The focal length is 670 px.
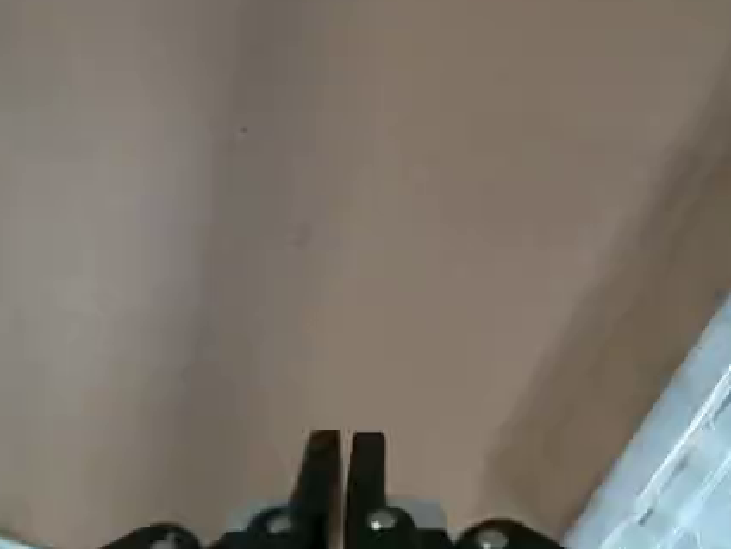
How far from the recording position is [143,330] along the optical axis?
0.602m

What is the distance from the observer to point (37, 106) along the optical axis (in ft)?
1.927

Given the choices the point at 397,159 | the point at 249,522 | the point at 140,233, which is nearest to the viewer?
the point at 249,522

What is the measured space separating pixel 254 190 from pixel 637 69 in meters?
0.307

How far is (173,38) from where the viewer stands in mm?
541

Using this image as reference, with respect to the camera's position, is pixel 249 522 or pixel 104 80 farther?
pixel 104 80

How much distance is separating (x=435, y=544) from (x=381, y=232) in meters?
0.419

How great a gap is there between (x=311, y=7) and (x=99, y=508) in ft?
1.629

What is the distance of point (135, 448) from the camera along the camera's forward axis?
628 millimetres

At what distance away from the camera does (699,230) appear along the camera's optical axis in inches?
18.27

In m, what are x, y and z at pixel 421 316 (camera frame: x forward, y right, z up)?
(0.531, 0.044, -0.033)

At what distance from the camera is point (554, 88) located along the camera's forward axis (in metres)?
0.470

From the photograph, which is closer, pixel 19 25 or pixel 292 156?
pixel 292 156

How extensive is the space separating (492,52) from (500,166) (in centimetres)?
8.4

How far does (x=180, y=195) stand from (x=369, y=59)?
0.198 metres

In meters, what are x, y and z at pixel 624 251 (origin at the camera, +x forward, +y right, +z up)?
(0.480, 0.189, 0.017)

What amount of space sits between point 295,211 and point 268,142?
60 millimetres

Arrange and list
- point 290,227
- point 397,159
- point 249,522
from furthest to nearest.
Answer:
1. point 290,227
2. point 397,159
3. point 249,522

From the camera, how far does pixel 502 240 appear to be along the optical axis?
0.502 m

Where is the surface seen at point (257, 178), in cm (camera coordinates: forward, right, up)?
(54.5, -8.8, 7.9)

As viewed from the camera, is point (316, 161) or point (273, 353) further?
point (273, 353)

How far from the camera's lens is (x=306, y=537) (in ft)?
0.382

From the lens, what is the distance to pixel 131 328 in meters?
0.605
